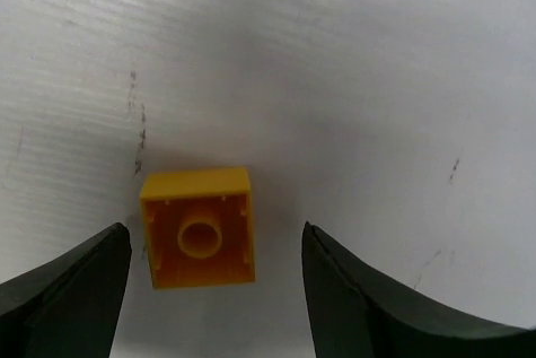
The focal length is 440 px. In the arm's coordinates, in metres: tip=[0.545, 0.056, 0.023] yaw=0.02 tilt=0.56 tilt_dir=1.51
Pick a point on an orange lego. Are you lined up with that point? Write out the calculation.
Orange lego: at (196, 211)
Spot straight below the gripper: (215, 234)
Error right in the image: about -0.006 m
Error up in the image: about 0.015 m
Image right, in the arm's axes = (cos(yaw), sin(yaw)) = (cos(0.02), sin(0.02)) = (1.000, 0.020)
Image up, in the arm's axes = (-sin(yaw), cos(yaw)) = (-0.020, 1.000)
Move = error right * image right + error up * image up = -0.006 * (1.000, 0.020) + 0.015 * (-0.020, 1.000) = (-0.006, 0.015) m
New position = tip + move = (0.545, 0.056) + (-0.006, 0.015) = (0.539, 0.071) m
Distance to move = sqrt((-0.006)^2 + 0.015^2) = 0.016 m
Lined up (within 0.02 m)? 0.016 < 0.02, so yes
